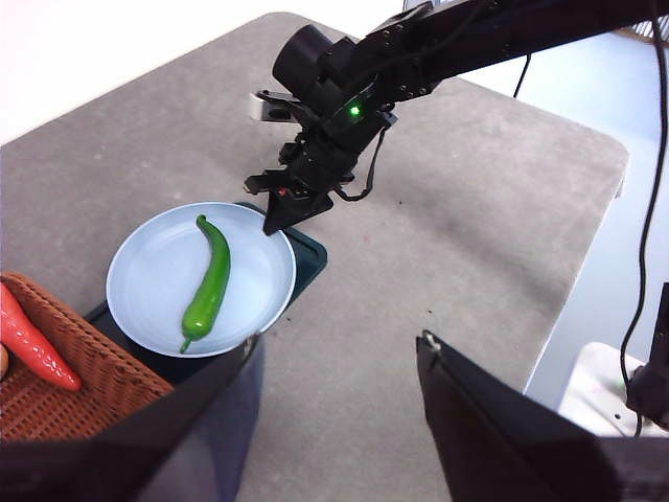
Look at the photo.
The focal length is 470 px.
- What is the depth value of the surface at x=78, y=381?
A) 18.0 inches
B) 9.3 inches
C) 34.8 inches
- A
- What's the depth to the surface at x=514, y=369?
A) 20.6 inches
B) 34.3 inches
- A
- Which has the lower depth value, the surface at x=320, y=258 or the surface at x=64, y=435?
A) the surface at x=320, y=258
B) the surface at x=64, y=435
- B
